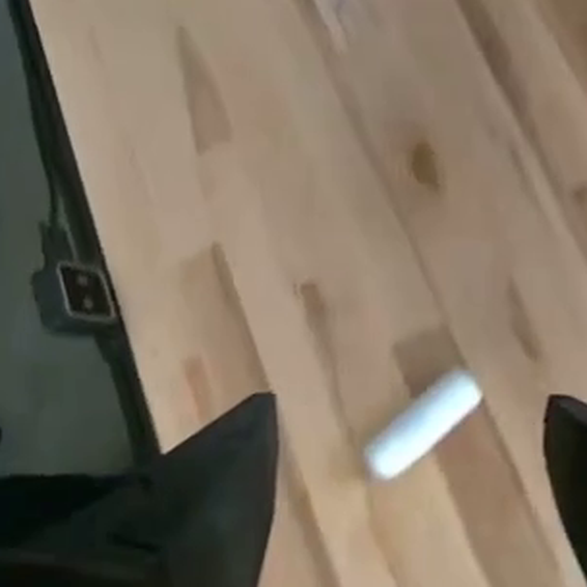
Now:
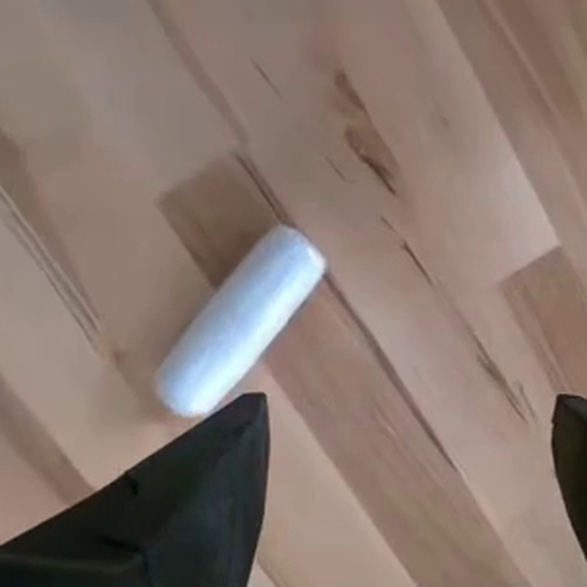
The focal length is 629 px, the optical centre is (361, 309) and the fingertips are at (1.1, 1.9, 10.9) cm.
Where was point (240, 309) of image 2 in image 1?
[423, 415]
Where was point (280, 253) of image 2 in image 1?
[453, 384]
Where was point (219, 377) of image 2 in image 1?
[403, 457]
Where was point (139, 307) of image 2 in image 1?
[368, 406]
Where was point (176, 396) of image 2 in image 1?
[376, 465]
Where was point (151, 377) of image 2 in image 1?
[363, 449]
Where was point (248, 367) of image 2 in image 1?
[421, 455]
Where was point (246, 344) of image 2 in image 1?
[422, 439]
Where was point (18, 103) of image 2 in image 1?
[332, 284]
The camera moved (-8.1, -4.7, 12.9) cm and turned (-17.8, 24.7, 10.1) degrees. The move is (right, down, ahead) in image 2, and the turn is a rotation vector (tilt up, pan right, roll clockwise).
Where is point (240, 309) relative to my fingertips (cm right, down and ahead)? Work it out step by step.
In image 1: (423, 415)
Lens distortion: small
With the camera's turn undone = (423, 415) rotated by (17.8, -24.7, -10.1) degrees = (144, 228)
Disparity in x = 144 - 240 = -96 px
Pixels from centre = 144 - 361 = -217 px
Depth = (focal length * move right - pixels from centre * move ahead) / disparity = (629 * (-8.1) - (-217) * 12.9) / (-96) = (-5094.9 - (-2799.3)) / (-96) = -2295.6 / (-96) = 23.9 cm
Right of the camera = (x - centre x) * depth / focal length = (240 - 361) * 23.9 / 629 = -4.6 cm
Down from the camera = (y - centre y) * depth / focal length = (309 - 309) * 23.9 / 629 = 0.0 cm
Offset = (right, down, depth) - fingertips = (-4.6, 0.0, 23.9) - (1.1, 1.9, 10.9) = (-5.7, -1.9, 13.0) cm
If I closed now, would that point be between the fingertips? no
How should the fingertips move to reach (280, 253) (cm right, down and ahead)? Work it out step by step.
In image 1: (453, 384)
Lens distortion: small
With the camera's turn undone = (453, 384) rotated by (17.8, -24.7, -10.1) degrees = (169, 191)
Disparity in x = 169 - 280 = -111 px
Pixels from centre = 169 - 361 = -192 px
Depth = (focal length * move right - pixels from centre * move ahead) / disparity = (629 * (-8.1) - (-192) * 12.9) / (-111) = (-5094.9 - (-2476.8)) / (-111) = -2618.1 / (-111) = 23.6 cm
Right of the camera = (x - centre x) * depth / focal length = (280 - 361) * 23.6 / 629 = -3.0 cm
Down from the camera = (y - centre y) * depth / focal length = (253 - 309) * 23.6 / 629 = -2.1 cm
Offset = (right, down, depth) - fingertips = (-3.0, -2.1, 23.6) - (1.1, 1.9, 10.9) = (-4.1, -4.0, 12.7) cm
If I closed now, would that point be between the fingertips? no
